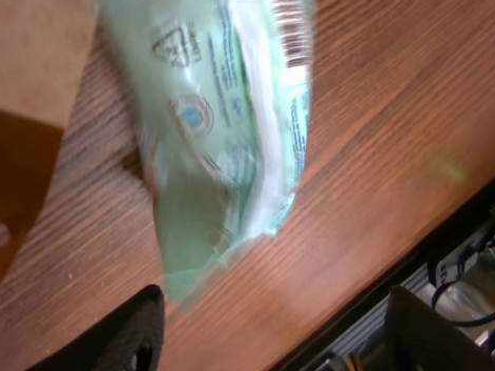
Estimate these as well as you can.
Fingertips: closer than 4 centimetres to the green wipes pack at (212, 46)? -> no
